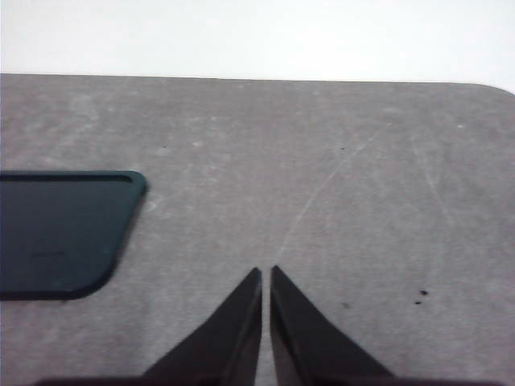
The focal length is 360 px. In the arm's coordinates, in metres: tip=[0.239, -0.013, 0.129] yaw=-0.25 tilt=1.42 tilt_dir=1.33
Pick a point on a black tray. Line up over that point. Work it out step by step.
Black tray: pixel (59, 232)
Spot straight below the gripper: below the image
Error right in the image ≈ -0.174 m
Error up in the image ≈ 0.155 m
Image right, in the arm's axes = (cos(yaw), sin(yaw)) = (cos(-0.25), sin(-0.25)) = (0.969, -0.247)
Image up, in the arm's axes = (-sin(yaw), cos(yaw)) = (0.247, 0.969)
Move = error right × image right + error up × image up = -0.174 × (0.969, -0.247) + 0.155 × (0.247, 0.969) = (-0.130, 0.193) m
New position = tip + move = (0.239, -0.013) + (-0.130, 0.193) = (0.109, 0.180) m
Distance to move = √((-0.130)² + 0.193²) = 0.233 m
Lined up before moving (within 0.02 m)? 0.233 ≥ 0.02, so no
